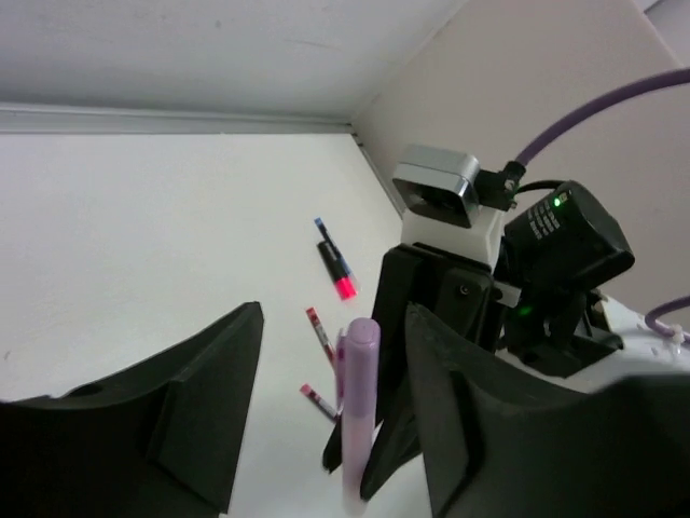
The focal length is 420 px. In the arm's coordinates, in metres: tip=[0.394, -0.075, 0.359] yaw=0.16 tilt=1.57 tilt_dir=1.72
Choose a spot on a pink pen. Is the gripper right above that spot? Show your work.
Pink pen: at (360, 344)
Where the gripper would land: (87, 487)
Error right in the image ≈ 0.027 m
Error up in the image ≈ 0.003 m
Image right, in the arm's axes = (cos(yaw), sin(yaw)) = (cos(0.16), sin(0.16)) = (0.987, 0.159)
Image up, in the arm's axes = (-sin(yaw), cos(yaw)) = (-0.159, 0.987)
Move = error right · image right + error up · image up = 0.027 · (0.987, 0.159) + 0.003 · (-0.159, 0.987) = (0.026, 0.007) m
New position = tip + move = (0.394, -0.075) + (0.026, 0.007) = (0.420, -0.068) m
Length of the move = √(0.026² + 0.007²) = 0.027 m
Lined up (within 0.02 m)? 0.027 ≥ 0.02, so no
